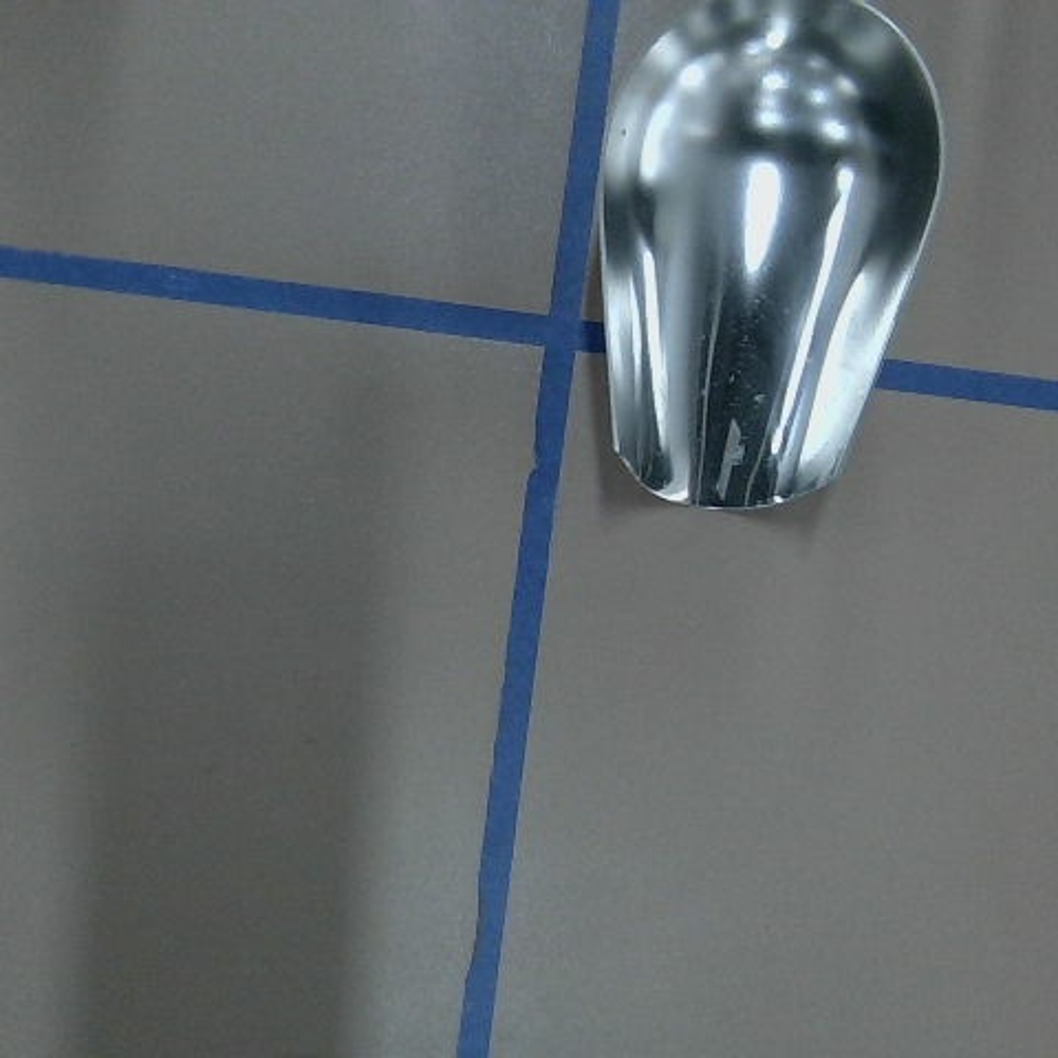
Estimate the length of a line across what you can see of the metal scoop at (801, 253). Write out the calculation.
Real size ~ 9.0 cm
Opposite edges: (605, 253), (918, 253)
Apparent size = 918 - 605 = 313 px
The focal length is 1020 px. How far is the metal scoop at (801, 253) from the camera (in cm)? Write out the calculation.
Depth = focal length * real size / apparent size = 1020 * 9.0 / 313 = 29.3 cm
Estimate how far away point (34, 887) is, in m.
0.320
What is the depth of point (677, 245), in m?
0.297
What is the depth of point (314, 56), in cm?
32.3
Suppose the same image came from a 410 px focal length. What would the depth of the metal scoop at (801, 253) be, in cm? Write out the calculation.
Depth = focal length * real size / apparent size = 410 * 9.0 / 313 = 11.8 cm
